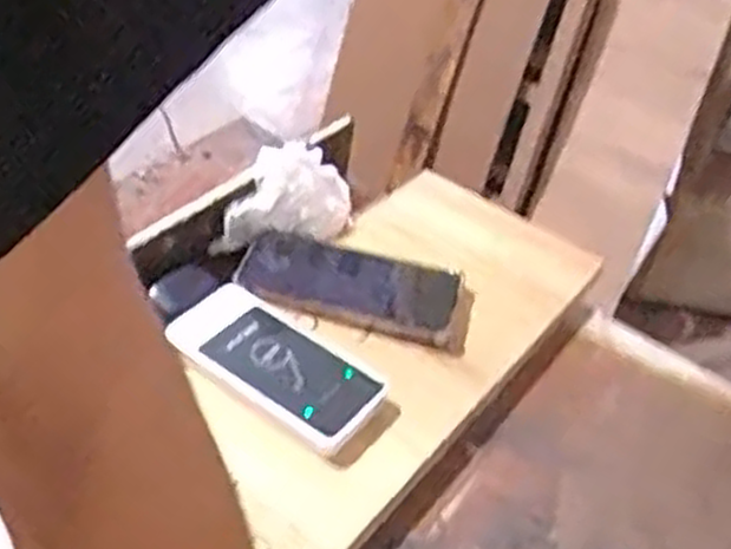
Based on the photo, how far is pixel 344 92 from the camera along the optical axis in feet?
6.835

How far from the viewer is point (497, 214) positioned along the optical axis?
2.717 feet

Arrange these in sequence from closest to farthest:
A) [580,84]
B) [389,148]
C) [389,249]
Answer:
[389,249] < [580,84] < [389,148]

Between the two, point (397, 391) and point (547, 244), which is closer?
point (397, 391)

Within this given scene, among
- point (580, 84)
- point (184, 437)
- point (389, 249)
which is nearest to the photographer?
point (184, 437)

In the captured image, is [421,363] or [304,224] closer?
[421,363]

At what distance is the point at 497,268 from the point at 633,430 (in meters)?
0.169

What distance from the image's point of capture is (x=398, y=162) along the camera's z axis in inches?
77.06

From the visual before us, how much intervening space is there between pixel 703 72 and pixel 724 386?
89.9 centimetres

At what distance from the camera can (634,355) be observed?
0.737 metres

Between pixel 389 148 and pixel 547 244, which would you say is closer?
pixel 547 244

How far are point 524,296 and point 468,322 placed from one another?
0.065 metres

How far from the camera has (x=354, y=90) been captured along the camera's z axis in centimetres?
204.7

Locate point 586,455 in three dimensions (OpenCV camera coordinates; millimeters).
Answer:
(156, 128, 662)

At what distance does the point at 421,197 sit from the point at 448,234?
4.7cm

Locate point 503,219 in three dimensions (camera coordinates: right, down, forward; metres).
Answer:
(0.123, -0.049, 0.825)

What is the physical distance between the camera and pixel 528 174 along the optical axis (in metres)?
1.908

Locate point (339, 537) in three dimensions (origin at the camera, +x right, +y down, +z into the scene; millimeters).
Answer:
(-16, 160, 571)

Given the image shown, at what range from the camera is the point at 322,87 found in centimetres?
216.1

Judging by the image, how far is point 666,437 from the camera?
68.3 cm

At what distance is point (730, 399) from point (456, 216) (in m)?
0.264

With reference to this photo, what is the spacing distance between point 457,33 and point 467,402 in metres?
1.192

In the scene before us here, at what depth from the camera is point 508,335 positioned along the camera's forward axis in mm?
705
